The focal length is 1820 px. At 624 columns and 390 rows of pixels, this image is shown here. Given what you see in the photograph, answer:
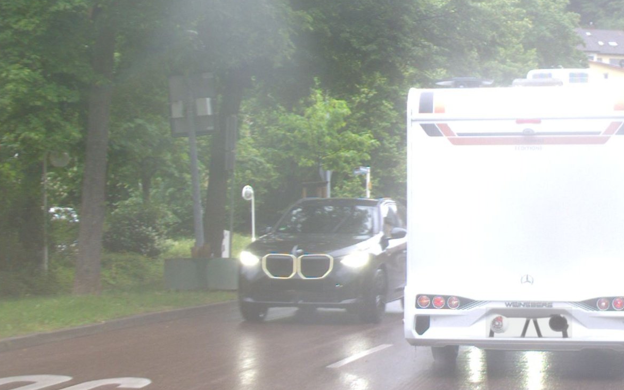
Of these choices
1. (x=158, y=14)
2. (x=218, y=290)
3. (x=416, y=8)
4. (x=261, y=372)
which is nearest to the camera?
(x=261, y=372)

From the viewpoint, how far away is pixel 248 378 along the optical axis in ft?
54.2

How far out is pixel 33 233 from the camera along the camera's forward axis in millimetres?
34522

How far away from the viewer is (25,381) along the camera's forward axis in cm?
1579

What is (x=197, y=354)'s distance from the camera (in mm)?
18883

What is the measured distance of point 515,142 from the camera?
15.9m

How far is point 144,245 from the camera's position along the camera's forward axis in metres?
45.6

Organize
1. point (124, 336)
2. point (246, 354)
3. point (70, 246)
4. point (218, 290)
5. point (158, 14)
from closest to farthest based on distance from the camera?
point (246, 354) → point (124, 336) → point (158, 14) → point (218, 290) → point (70, 246)

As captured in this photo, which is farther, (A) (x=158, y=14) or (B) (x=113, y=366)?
(A) (x=158, y=14)

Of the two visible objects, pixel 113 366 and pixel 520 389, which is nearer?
pixel 520 389

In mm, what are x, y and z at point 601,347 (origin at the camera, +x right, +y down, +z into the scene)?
(2482, 1296, 15563)

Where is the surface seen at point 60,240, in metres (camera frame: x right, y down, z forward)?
(-5.08, 0.91, 36.93)

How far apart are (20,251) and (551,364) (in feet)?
66.4

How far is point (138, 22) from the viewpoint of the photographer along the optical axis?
24080 mm

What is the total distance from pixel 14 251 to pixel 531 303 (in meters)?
20.1

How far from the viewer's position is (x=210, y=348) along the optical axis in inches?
774

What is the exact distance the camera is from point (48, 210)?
37.1 meters

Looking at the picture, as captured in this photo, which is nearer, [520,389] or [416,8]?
[520,389]

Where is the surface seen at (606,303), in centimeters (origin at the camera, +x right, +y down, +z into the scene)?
(253, 93, 1559)

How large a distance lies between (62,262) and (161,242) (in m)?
8.72

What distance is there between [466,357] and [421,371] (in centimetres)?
52

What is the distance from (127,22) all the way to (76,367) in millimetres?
8410

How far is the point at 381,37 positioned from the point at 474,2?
79.1 inches
